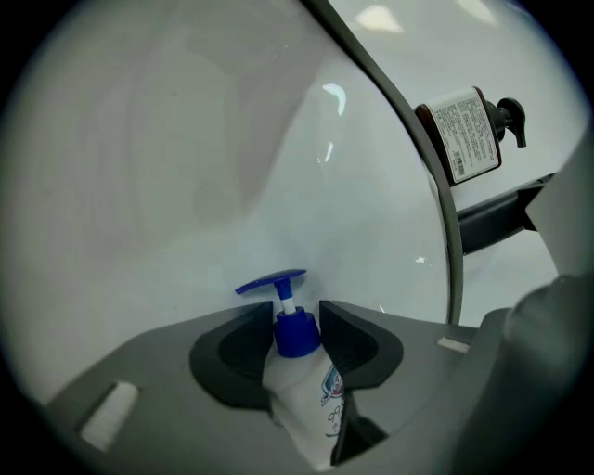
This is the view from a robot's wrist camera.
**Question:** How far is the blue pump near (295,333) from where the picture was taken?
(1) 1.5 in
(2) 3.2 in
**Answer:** 2

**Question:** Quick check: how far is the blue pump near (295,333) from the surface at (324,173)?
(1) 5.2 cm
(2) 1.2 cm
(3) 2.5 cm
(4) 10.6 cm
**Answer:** 4

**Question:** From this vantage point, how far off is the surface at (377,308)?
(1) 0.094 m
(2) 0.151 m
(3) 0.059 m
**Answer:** 1

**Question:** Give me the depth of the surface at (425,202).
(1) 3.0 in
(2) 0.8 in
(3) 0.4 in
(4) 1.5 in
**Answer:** 1

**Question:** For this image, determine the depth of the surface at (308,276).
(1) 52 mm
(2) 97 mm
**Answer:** 2

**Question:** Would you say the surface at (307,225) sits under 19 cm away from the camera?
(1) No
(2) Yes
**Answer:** 2

